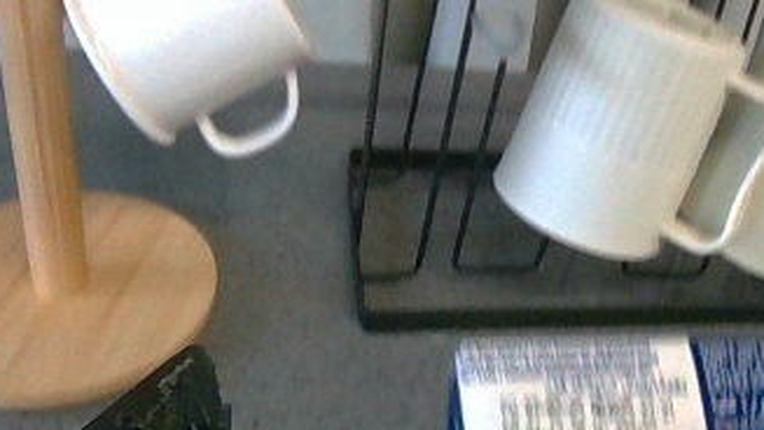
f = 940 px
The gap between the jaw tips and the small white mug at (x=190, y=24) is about 265 mm.
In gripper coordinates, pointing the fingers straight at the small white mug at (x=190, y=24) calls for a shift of 121 mm left and 51 mm down.
